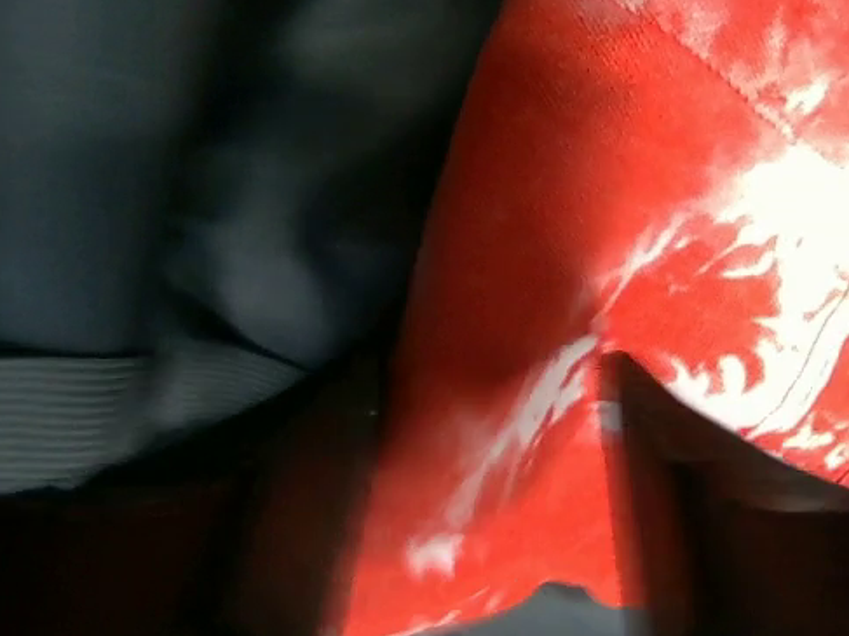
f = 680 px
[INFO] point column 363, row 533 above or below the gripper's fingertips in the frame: Below.
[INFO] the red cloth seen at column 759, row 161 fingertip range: 81 mm.
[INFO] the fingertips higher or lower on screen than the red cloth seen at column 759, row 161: Lower.
